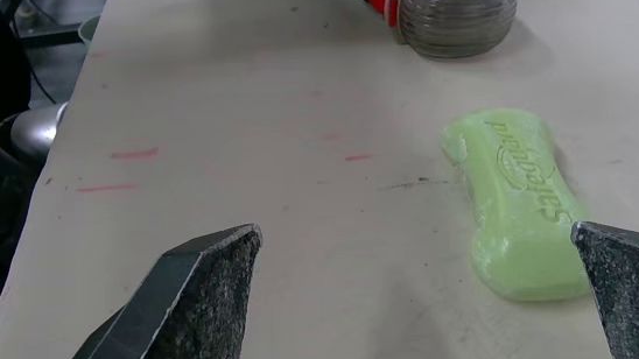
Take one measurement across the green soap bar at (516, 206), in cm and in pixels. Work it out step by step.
Real span ~ 3.7 cm
Endpoints: (476, 217), (571, 192)
Span in pixels = sqrt((571 - 476)**2 + (217 - 192)**2) = 98 px
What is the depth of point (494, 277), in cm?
15.7
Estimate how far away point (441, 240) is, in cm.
17.8
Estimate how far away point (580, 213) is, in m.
0.164
